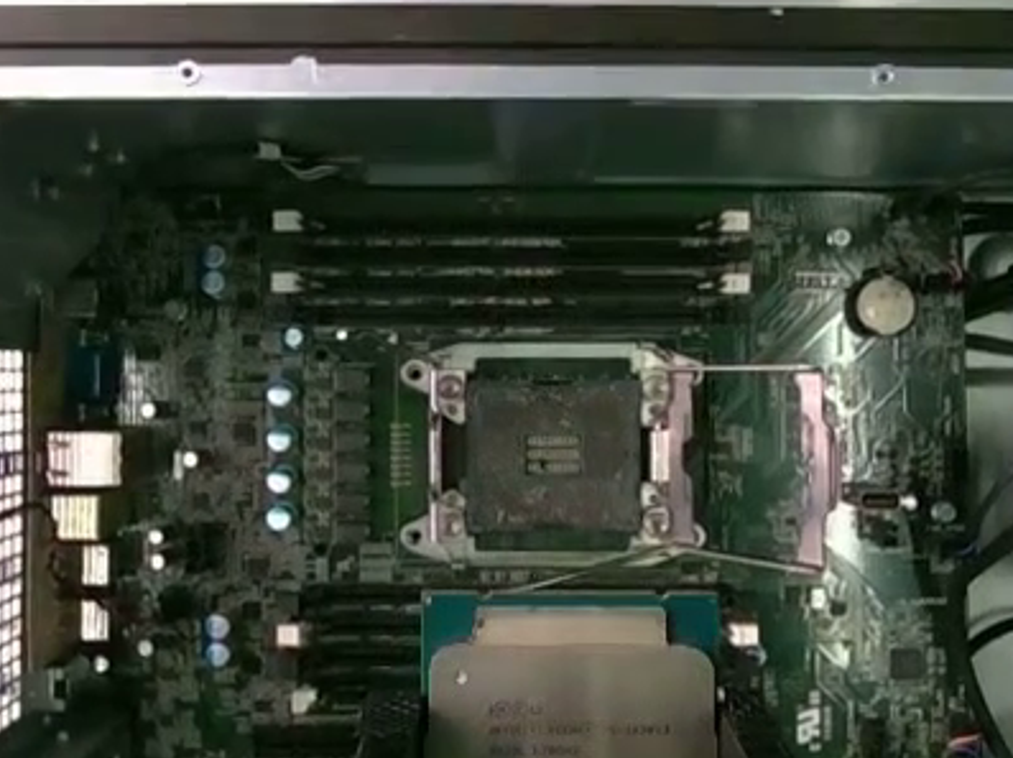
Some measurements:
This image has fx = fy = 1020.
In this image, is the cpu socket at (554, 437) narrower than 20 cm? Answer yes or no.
yes
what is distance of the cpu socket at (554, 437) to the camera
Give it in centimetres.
about 34.4 cm
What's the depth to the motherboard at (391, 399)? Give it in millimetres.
about 345 mm
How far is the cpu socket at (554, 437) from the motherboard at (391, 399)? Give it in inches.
about 2.2 in
